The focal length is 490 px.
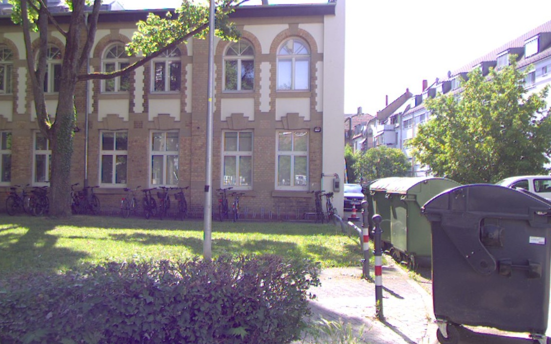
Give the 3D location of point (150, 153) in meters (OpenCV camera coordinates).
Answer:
(-5.13, -0.75, 19.71)

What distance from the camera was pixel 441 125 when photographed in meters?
33.6

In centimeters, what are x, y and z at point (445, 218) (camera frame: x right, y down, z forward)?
(145, 39, 446)

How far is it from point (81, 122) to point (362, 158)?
65727 mm

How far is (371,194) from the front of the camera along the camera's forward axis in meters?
10.5

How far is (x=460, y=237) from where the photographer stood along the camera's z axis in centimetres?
443

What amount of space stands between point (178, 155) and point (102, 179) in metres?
3.36

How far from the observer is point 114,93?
748 inches

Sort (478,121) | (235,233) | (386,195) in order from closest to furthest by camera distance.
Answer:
(386,195), (235,233), (478,121)

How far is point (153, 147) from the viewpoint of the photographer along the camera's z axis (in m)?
19.6

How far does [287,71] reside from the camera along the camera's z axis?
19.4 meters

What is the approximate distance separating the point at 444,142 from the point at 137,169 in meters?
20.2

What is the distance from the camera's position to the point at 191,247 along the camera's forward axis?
26.9ft

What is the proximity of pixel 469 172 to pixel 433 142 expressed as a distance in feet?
10.3

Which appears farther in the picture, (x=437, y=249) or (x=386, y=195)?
(x=386, y=195)

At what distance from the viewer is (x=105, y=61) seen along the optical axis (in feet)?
64.8

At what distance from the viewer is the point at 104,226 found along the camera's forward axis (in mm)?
10918

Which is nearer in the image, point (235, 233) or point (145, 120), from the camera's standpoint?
point (235, 233)

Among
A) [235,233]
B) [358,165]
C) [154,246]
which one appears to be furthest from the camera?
[358,165]

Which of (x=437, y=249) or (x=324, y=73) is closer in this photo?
(x=437, y=249)

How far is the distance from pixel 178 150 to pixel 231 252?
1158 cm

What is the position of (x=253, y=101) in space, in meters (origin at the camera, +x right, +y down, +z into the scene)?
(-0.88, -2.59, 18.81)

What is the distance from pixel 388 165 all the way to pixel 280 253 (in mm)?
76484
